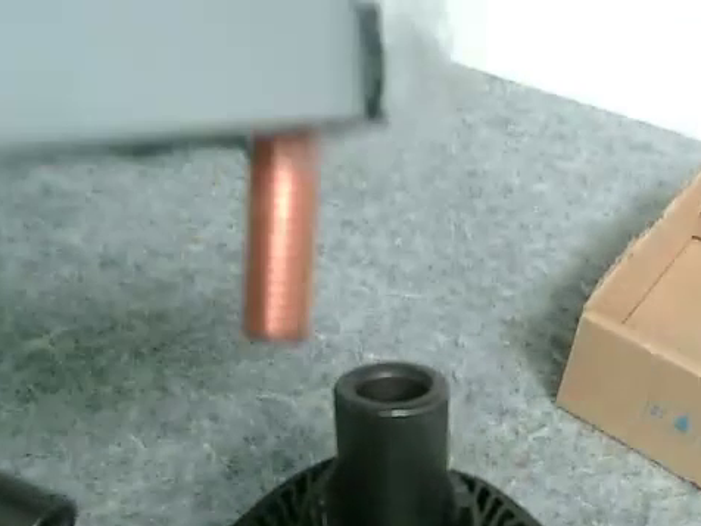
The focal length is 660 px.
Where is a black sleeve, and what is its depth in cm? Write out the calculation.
Location: (390, 466)
Endpoints: (332, 475), (450, 479)
Size in pixels = sqrt((450 - 332)^2 + (479 - 475)^2) = 118 px
True size: about 2.0 cm
Depth = focal length * true size / size in pixels = 660 * 2.0 / 118 = 11.2 cm
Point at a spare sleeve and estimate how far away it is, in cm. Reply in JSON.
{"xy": [11, 513], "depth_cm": 19.9}
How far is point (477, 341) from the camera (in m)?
0.29
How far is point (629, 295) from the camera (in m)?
0.28
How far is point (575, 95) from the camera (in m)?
0.46
